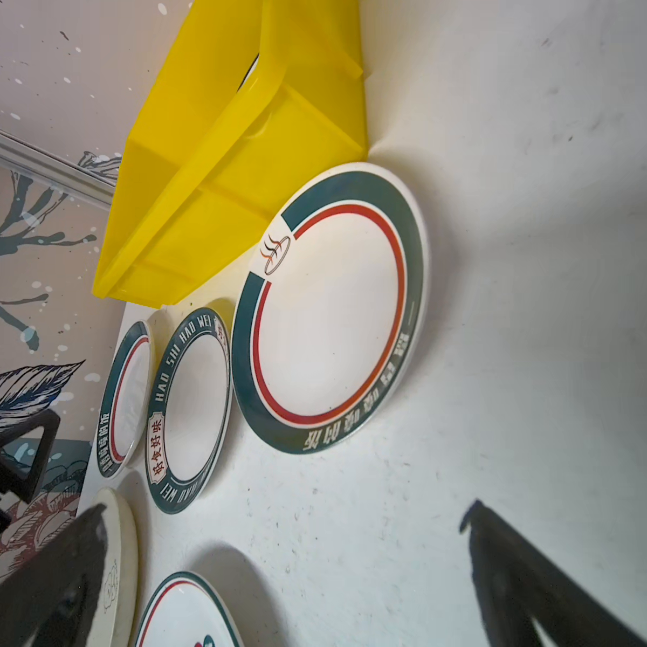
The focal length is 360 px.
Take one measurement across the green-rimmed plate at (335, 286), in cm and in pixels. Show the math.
Real size ~ 17.3 cm
Edges: (289, 452), (372, 165)
Apparent size = sqrt((372 - 289)**2 + (452 - 165)**2) = 299 px
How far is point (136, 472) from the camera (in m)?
0.450
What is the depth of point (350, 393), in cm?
21.0
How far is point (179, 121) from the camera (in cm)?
49.0
